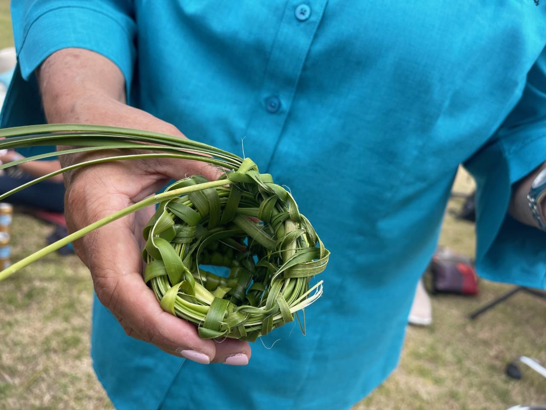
Tell me the width of the white shoe in the real world. Report lengths in feet.
Answer: ~0.3ft.
Would you say the red and grey bag is wider than 1.3ft?
Answer: No.
Depth reading at the red and grey bag in feet?
Answer: ~10.3ft.
Please tell me the depth of the tripod leg as seen from the camera. Report lengths in feet.
Answer: ~9.5ft.
how far away is the white shoe from the camera in this shot
Report lengths in feet.
Answer: ~9.6ft.
